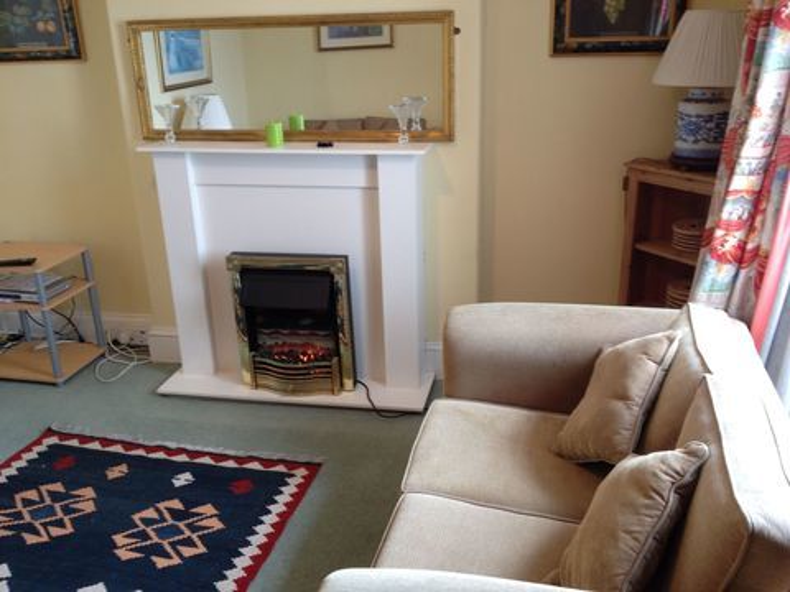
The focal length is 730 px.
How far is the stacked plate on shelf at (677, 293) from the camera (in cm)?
273.0
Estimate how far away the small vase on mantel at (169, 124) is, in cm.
304.5
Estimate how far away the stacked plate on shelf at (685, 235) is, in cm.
267.6
